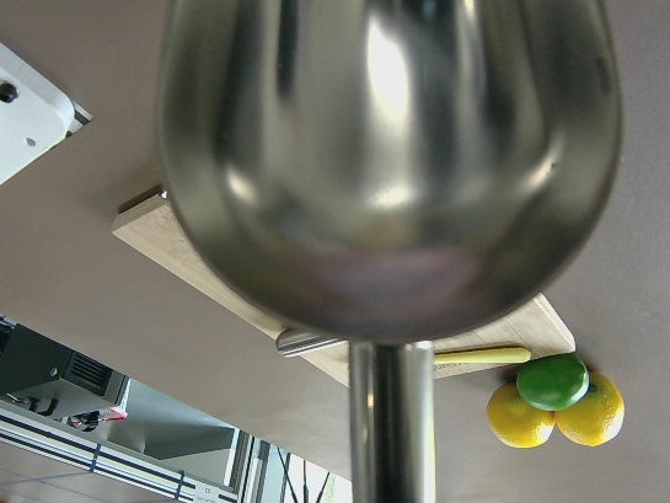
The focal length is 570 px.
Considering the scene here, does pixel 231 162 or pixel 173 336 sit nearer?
pixel 231 162

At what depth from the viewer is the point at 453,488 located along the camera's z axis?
0.956m

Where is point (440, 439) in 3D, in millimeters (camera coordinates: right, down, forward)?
(144, 256, 767)

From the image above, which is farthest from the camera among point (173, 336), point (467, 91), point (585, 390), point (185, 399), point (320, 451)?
point (320, 451)

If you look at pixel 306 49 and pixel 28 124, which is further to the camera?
pixel 28 124

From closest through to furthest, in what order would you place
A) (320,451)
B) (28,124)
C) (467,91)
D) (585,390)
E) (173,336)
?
(467,91) < (28,124) < (585,390) < (173,336) < (320,451)

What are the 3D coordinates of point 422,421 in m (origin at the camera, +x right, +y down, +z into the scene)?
(0.015, 0.030, 0.099)

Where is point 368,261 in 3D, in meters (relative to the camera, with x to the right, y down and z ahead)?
(0.005, 0.002, 0.090)

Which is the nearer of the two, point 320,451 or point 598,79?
point 598,79

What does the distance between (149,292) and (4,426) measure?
0.788 m

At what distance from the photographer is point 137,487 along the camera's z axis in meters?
1.287

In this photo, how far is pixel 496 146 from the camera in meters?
0.088

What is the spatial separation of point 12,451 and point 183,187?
1.271 metres

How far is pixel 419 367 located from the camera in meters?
0.099

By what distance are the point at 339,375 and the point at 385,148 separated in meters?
0.525

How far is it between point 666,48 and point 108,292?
0.472m

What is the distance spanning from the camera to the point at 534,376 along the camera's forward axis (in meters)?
0.521

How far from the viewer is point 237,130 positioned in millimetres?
93

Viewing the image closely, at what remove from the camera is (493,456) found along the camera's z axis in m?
0.802

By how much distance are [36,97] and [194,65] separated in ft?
0.922

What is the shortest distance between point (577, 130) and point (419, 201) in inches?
1.18

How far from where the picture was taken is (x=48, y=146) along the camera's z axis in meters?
0.364

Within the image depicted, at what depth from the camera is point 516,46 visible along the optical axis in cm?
8.7
